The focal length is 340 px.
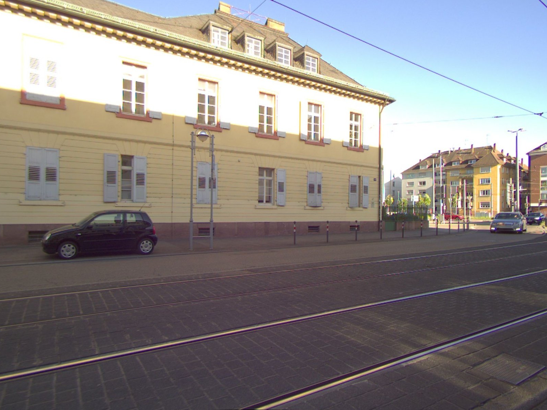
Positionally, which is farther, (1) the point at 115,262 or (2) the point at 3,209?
(2) the point at 3,209

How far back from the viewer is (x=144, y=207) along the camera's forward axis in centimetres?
1517

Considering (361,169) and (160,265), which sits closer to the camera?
(160,265)

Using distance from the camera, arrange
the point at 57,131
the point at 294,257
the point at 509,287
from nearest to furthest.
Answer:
the point at 509,287, the point at 294,257, the point at 57,131

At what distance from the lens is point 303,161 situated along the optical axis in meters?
20.3

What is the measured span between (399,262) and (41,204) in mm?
13241

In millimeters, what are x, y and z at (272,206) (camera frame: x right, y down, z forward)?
(-87, 59, 19066)

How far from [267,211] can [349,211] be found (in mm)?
6404

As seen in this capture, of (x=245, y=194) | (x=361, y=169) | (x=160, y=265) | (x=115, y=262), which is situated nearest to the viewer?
(x=160, y=265)

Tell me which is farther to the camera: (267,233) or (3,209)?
(267,233)

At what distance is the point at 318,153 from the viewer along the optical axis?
21.0m

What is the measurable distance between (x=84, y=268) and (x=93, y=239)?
2.10m

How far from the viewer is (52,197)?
13.1 metres

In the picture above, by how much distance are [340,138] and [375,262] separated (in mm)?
13924

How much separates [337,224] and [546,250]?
10.9 meters

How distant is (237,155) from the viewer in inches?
703

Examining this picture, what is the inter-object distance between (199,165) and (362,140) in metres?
11.9

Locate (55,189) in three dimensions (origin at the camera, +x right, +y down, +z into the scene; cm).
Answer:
(-881, -59, 1318)

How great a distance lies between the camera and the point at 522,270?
28.0ft

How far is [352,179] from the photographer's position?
881 inches

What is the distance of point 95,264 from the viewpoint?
354 inches

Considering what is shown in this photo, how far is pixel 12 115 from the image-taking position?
40.7 feet

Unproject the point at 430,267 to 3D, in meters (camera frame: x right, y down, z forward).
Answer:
(3.86, 1.48, 8.49)
